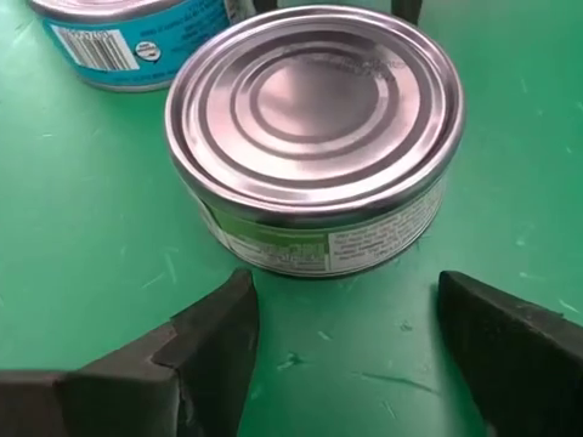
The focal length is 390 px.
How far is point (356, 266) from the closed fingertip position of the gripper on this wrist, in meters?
0.010

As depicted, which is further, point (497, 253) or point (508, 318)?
point (497, 253)

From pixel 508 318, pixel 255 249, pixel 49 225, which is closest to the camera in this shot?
pixel 508 318

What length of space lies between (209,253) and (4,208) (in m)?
0.076

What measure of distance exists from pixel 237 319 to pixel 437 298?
0.054 m

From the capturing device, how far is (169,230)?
12.5cm

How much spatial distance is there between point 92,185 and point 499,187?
134 millimetres

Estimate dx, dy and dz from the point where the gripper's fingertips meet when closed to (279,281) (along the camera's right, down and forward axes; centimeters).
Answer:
(-2.2, -0.2, 0.3)

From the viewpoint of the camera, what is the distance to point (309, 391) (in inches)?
3.73

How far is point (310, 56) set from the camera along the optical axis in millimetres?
101

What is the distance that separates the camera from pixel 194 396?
0.212 feet

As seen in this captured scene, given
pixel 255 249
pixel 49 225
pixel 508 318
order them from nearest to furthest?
pixel 508 318, pixel 255 249, pixel 49 225

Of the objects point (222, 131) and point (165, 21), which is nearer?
point (222, 131)

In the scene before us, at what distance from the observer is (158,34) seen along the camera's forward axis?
14.4 cm

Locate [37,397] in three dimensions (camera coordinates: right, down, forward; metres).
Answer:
(-0.022, 0.016, 0.036)

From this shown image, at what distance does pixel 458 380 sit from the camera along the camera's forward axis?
9.1cm

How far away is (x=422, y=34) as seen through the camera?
0.329 feet

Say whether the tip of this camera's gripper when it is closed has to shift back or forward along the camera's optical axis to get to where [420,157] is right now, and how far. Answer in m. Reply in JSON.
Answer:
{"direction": "back", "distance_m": 0.026}

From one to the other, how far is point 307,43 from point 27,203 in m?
0.108

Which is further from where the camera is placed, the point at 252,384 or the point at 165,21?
the point at 165,21

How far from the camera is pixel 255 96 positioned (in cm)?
9.6

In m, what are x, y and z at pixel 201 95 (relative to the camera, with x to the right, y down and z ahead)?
(-0.022, -0.030, 0.098)

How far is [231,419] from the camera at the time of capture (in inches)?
3.27

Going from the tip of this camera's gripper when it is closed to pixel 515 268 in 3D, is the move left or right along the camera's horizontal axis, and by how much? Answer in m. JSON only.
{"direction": "right", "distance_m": 0.043}

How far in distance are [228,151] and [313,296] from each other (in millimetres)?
45

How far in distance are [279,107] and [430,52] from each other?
0.041 m

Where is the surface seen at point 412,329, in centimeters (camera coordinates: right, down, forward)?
(3.1, 2.9, 9.9)
